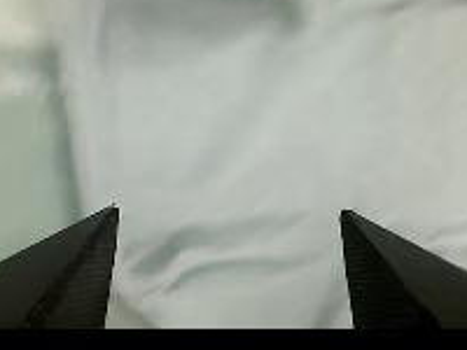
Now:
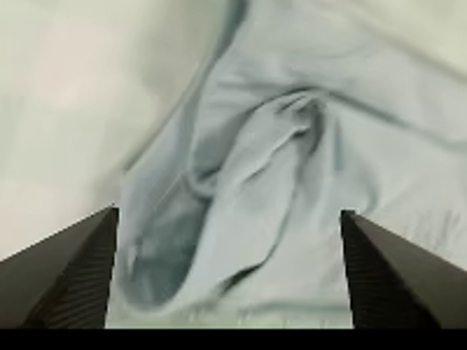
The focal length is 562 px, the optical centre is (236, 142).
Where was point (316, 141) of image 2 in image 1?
out of view
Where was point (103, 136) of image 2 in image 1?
out of view
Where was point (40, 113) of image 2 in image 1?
out of view
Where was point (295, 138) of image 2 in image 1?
out of view
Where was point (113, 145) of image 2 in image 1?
out of view
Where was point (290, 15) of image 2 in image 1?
out of view
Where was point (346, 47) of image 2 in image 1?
out of view
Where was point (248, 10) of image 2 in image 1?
out of view
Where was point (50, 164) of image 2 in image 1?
out of view
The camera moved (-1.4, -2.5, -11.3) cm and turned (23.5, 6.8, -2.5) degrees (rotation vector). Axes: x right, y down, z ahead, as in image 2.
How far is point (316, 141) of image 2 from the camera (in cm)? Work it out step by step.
Match in image 1: out of view, so can't triangulate
Depth ~ 34.7 cm
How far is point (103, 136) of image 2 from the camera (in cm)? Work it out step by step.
Match in image 1: out of view, so can't triangulate
Depth ~ 28.0 cm
